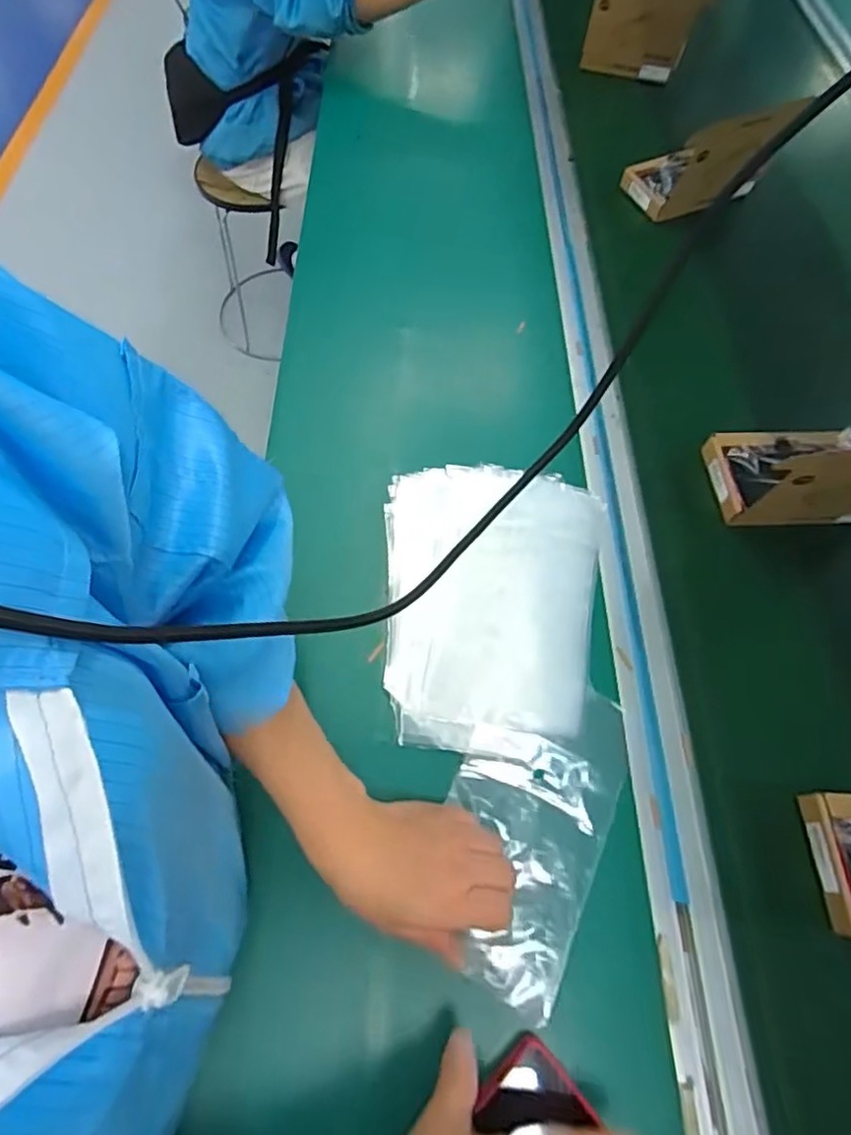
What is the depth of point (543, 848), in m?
0.435
